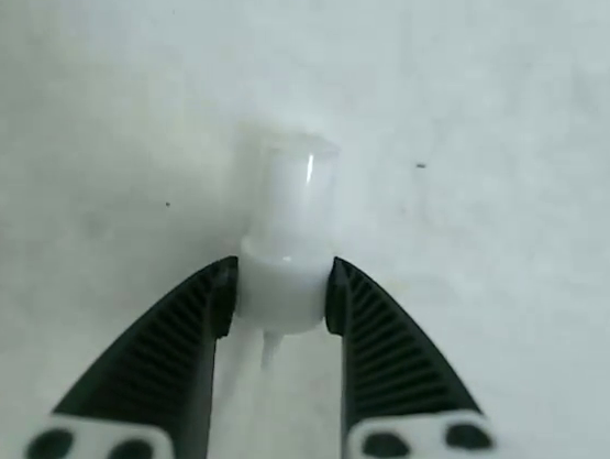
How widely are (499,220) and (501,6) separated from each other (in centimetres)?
5.4

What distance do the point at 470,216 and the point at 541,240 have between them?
0.068ft

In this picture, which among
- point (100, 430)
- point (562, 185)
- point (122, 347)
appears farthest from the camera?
point (562, 185)

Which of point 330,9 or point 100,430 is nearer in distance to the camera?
point 100,430

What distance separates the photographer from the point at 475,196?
133mm

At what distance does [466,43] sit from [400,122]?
24 mm

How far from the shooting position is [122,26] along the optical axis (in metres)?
0.121

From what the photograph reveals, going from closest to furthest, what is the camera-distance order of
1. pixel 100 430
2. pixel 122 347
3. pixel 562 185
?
pixel 100 430, pixel 122 347, pixel 562 185

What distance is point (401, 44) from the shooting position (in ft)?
0.395

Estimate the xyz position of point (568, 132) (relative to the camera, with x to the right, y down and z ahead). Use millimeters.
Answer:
(66, -24, 125)

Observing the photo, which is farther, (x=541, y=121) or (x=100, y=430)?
(x=541, y=121)

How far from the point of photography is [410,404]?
9.0 centimetres

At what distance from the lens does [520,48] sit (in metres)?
0.119

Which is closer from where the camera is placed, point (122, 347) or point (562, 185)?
point (122, 347)

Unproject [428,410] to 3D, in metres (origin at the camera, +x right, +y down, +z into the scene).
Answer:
(0.022, 0.032, 0.089)

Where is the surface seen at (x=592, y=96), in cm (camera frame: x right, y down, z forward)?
(7.0, -3.2, 12.2)

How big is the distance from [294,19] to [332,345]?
93mm

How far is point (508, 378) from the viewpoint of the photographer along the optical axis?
0.507ft

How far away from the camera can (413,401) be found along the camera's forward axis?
0.296ft

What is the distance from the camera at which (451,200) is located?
0.134 meters

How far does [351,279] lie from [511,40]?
0.225 ft

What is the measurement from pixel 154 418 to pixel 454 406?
2.07 inches

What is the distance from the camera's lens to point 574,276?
5.55 inches
